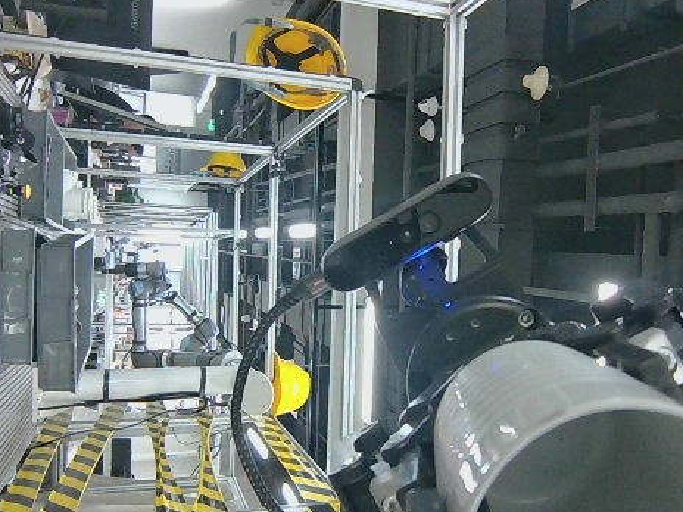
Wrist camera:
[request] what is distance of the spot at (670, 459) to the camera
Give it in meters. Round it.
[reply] 0.17 m
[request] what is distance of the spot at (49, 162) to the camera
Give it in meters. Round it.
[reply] 2.18 m
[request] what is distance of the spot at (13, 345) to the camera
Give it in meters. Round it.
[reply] 1.72 m
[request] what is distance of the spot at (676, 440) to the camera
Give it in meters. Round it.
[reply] 0.17 m
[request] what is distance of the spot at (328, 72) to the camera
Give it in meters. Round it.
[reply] 1.91 m
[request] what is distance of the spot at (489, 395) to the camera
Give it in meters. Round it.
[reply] 0.16 m
